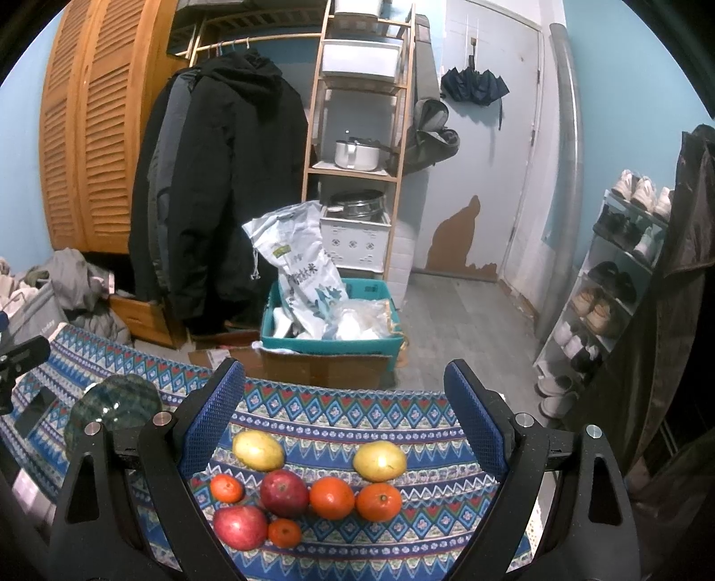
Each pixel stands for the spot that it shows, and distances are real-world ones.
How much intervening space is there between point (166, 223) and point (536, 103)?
6.762 ft

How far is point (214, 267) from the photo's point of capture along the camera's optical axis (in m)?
0.738

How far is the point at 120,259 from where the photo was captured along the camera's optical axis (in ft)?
2.937

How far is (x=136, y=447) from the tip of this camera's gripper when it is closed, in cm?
9.9

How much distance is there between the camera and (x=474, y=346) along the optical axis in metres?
1.209

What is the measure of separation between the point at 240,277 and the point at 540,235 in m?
1.699

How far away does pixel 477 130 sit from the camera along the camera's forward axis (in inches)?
51.75

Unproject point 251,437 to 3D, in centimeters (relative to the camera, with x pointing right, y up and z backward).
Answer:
(-13.6, -21.3, -33.8)

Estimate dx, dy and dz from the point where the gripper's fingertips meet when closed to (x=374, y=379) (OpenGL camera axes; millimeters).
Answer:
(80, -219, -617)

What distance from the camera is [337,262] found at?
891 millimetres

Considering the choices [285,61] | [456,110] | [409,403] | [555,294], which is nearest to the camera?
[409,403]

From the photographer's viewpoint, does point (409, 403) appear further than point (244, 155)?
No

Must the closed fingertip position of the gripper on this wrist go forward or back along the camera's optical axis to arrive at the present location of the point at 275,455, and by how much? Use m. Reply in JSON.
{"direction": "forward", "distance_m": 0.206}

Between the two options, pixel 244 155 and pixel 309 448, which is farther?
pixel 244 155

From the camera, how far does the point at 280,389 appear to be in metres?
0.468

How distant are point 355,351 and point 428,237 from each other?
1248 millimetres

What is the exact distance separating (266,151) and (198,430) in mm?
784

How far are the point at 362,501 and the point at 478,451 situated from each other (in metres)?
0.320

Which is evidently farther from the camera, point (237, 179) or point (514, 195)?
point (514, 195)

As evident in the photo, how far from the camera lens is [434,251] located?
174.5 centimetres

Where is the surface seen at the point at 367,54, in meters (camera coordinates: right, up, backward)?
(0.060, 0.655, -0.561)

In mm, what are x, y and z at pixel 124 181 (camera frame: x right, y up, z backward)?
(-704, 344, -617)

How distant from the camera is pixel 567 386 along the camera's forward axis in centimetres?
87.0

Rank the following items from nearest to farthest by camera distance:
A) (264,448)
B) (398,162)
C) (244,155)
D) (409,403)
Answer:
(264,448), (409,403), (244,155), (398,162)

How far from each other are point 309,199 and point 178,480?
2.961 feet

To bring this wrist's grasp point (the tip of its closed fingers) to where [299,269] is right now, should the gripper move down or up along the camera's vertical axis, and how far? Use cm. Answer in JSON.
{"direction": "up", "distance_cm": 8.6}

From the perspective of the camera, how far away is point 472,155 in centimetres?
140.1
